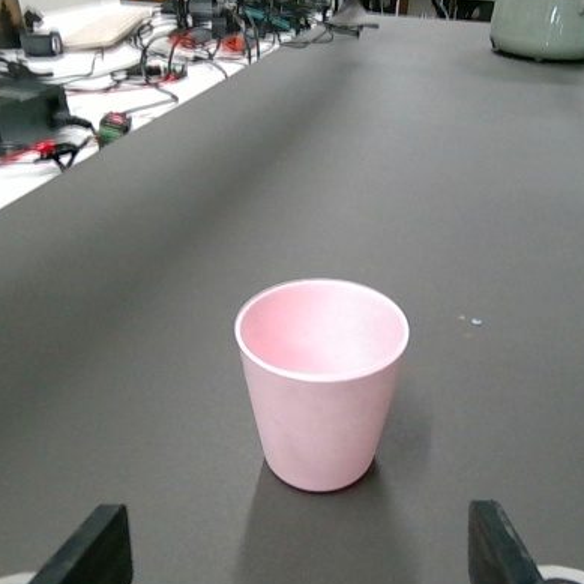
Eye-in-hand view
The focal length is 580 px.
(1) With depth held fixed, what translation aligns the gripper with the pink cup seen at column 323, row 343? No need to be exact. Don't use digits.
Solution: right: zero centimetres, up: four centimetres
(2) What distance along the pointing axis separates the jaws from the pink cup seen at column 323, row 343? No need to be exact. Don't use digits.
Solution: fourteen centimetres
